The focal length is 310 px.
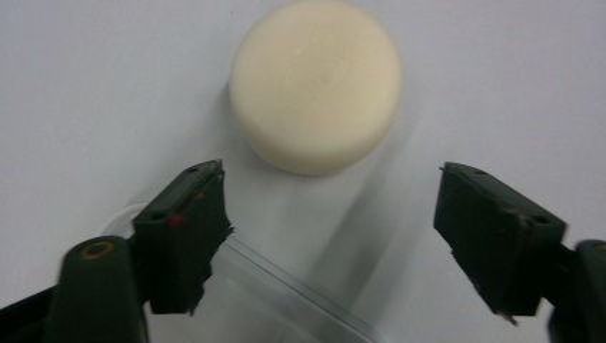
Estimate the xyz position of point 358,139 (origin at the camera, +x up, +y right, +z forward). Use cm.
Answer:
(1.1, 1.9, 10.9)

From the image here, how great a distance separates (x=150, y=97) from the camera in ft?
0.507

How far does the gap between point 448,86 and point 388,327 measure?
112 mm

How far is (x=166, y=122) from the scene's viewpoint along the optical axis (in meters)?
0.151

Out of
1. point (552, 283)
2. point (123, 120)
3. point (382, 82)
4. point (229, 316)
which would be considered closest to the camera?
point (552, 283)

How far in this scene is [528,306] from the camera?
6.9 cm

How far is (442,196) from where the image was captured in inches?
3.72

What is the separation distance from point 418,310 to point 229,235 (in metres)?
0.087

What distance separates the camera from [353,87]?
0.109 metres

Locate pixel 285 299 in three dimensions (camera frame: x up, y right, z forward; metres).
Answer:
(-0.055, -0.008, 0.133)

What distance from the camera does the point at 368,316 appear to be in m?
0.130

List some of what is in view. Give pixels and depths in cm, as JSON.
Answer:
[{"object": "puck", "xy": [315, 80], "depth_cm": 11.0}]

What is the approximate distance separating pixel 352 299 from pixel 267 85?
94 millimetres

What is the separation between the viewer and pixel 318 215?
139 mm

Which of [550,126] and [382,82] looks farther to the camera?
[550,126]

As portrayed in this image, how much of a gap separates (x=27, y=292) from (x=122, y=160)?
7.2 centimetres

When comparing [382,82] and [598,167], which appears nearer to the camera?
[382,82]

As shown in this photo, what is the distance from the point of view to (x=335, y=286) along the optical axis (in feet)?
0.436
